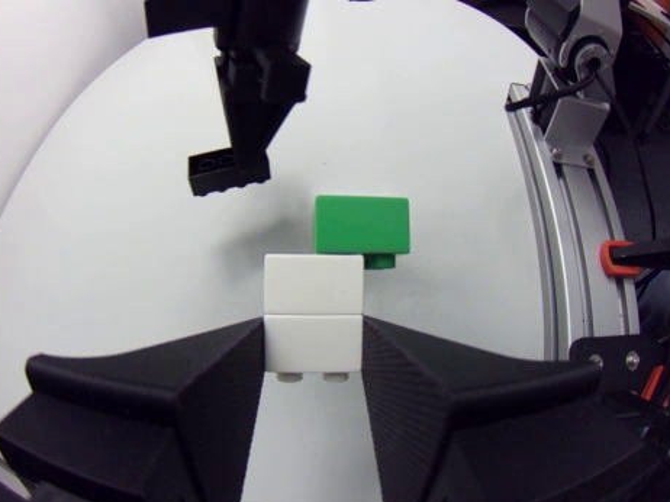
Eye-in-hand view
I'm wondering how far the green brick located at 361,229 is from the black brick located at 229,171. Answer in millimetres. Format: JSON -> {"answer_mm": 154}
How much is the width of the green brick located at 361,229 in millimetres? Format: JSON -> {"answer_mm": 20}
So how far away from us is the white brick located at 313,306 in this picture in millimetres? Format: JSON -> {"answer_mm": 105}
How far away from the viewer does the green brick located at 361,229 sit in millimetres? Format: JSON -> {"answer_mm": 109}
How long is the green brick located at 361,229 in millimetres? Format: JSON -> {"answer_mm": 32}
